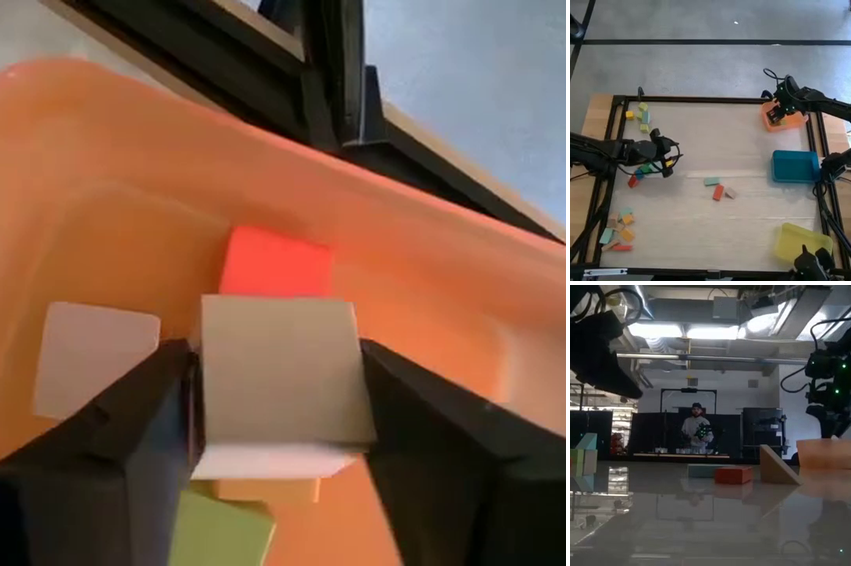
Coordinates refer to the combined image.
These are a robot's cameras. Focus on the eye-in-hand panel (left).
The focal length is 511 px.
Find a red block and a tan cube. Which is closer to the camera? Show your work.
Red block: pixel (269, 262), depth ≈ 14.6 cm
Tan cube: pixel (277, 378), depth ≈ 9.0 cm
Comparison: 9.0 < 14.6
Closer to the camera: tan cube
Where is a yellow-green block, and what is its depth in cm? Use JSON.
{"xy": [222, 540], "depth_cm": 14.4}
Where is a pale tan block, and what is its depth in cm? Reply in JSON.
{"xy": [94, 354], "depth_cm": 15.1}
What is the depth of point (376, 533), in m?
0.176
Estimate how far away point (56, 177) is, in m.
0.150
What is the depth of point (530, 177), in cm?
91.7
